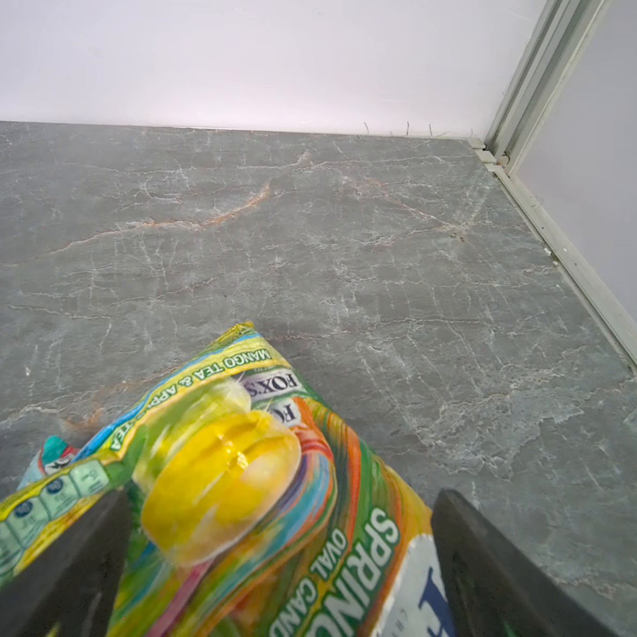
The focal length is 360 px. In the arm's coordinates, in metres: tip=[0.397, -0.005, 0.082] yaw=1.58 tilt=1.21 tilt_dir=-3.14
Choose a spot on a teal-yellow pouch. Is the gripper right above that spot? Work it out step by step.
Teal-yellow pouch: pixel (250, 457)
Going straight down, the gripper lands at: (278, 524)
Gap right in the picture ~ -0.009 m
Gap up in the picture ~ 0.015 m
Picture right, in the arm's axes = (cos(yaw), sin(yaw)) = (cos(1.58), sin(1.58)) = (-0.009, 1.000)
Picture up, in the arm's axes = (-sin(yaw), cos(yaw)) = (-1.000, -0.009)
Move = gap right * picture right + gap up * picture up = -0.009 * (-0.009, 1.000) + 0.015 * (-1.000, -0.009) = (-0.015, -0.009) m
Target = tip + move = (0.397, -0.005) + (-0.015, -0.009) = (0.382, -0.014) m
Distance to move = sqrt((-0.015)**2 + (-0.009)**2) = 0.017 m
Lined up (within 0.02 m)? 0.017 < 0.02, so yes
